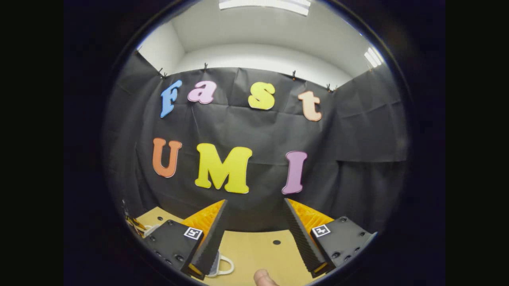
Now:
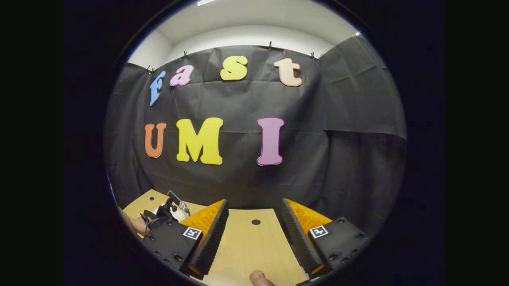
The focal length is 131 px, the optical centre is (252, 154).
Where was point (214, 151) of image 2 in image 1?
[240, 180]
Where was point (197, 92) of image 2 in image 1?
[222, 116]
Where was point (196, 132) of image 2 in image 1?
[222, 160]
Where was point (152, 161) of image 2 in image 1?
[162, 180]
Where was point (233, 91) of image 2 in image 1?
[261, 121]
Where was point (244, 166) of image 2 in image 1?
[270, 195]
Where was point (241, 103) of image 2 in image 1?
[269, 134]
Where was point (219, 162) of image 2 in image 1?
[245, 191]
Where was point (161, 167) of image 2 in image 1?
[173, 188]
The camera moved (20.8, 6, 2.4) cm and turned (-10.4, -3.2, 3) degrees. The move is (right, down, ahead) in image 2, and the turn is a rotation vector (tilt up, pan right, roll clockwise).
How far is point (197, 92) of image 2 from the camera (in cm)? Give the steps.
In image 1: (222, 116)
Lens distortion: too large to triangulate
Depth ~ 73.1 cm
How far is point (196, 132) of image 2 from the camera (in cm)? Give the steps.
In image 1: (222, 160)
Lens distortion: too large to triangulate
Depth ~ 76.9 cm
